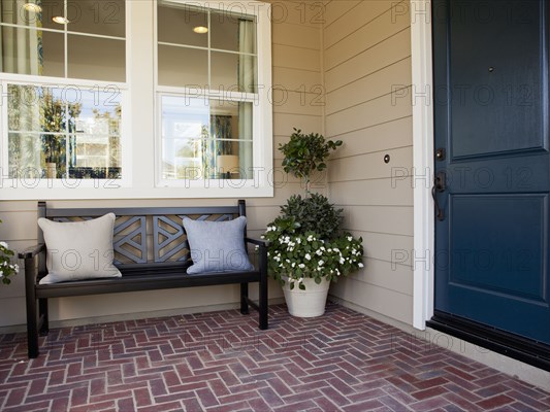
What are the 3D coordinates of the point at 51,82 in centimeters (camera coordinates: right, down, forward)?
(-173, -95, 333)

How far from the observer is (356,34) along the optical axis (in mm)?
3612

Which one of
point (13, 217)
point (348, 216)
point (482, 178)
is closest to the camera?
point (482, 178)

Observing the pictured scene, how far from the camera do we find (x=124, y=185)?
3.50 metres

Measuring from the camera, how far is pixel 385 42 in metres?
3.24

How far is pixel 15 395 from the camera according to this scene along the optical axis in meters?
2.18

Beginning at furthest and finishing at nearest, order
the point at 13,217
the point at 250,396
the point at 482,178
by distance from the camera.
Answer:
the point at 13,217, the point at 482,178, the point at 250,396

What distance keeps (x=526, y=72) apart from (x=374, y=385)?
187 cm

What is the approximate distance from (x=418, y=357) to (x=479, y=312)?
0.47 meters

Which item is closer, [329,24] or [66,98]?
[66,98]

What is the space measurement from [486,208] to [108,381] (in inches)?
93.3

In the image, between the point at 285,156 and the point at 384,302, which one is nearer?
the point at 384,302

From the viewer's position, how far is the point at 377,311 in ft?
11.1

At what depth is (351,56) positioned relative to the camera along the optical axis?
369 centimetres

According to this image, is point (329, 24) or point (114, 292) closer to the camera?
point (114, 292)

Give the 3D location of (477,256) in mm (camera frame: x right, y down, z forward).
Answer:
(1250, 316, 2591)

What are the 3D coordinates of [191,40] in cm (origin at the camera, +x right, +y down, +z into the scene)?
(-74, -146, 377)

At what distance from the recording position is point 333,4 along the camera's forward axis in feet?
13.0

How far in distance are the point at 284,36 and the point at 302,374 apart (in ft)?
9.94

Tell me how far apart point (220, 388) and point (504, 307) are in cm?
166

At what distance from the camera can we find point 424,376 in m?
2.34

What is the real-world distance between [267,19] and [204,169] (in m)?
1.52

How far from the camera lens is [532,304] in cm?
225
